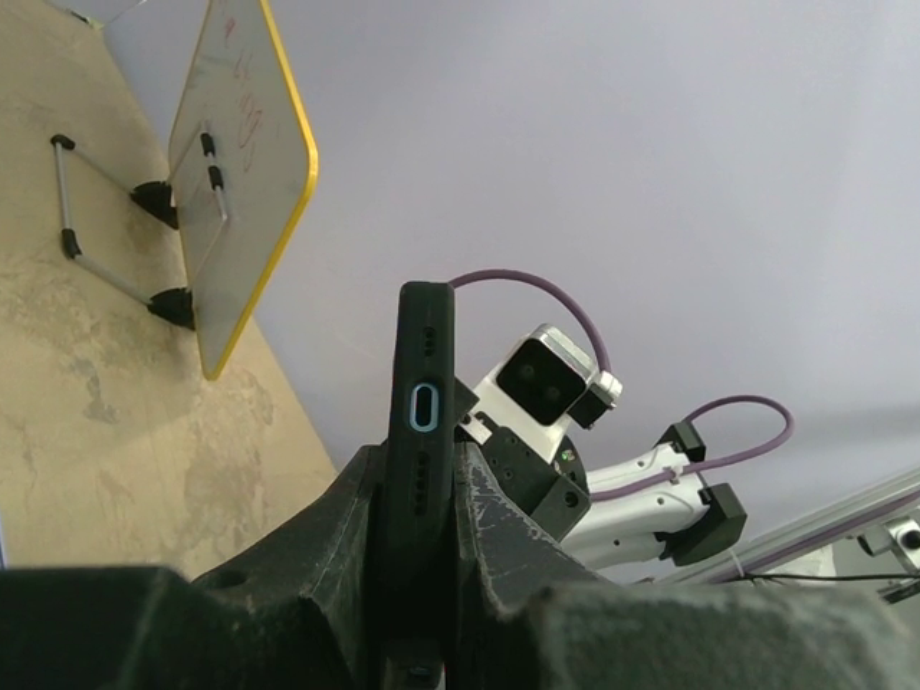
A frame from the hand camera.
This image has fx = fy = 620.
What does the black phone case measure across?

0.012 m

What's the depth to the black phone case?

0.107 m

